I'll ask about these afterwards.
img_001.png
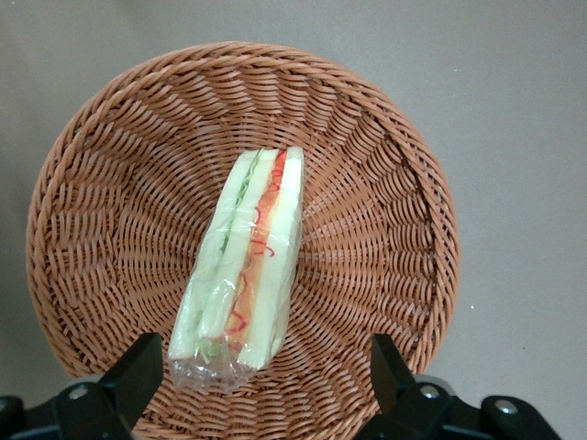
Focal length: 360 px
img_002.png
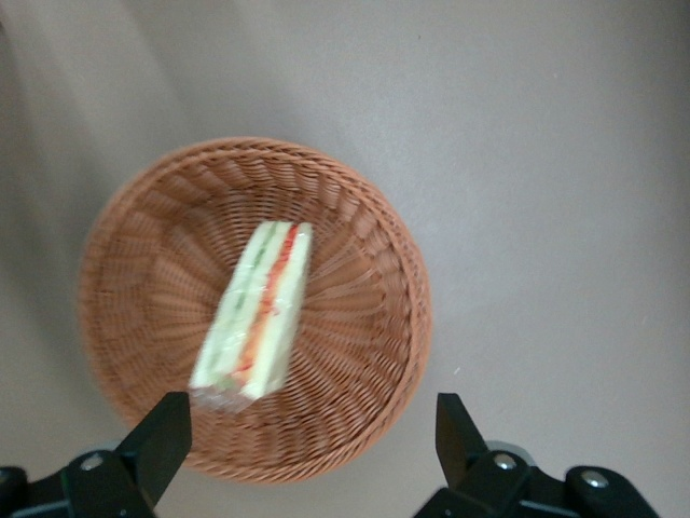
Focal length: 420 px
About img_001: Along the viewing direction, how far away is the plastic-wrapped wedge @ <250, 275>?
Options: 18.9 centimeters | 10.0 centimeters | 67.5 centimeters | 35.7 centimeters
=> 18.9 centimeters
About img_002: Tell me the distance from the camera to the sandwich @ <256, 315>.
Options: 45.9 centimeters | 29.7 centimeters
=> 29.7 centimeters
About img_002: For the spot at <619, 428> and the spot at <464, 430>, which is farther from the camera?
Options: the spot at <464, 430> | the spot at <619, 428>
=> the spot at <619, 428>
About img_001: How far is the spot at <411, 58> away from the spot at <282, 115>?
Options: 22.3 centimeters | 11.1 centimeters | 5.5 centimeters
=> 11.1 centimeters
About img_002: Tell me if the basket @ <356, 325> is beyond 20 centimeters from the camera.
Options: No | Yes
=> Yes
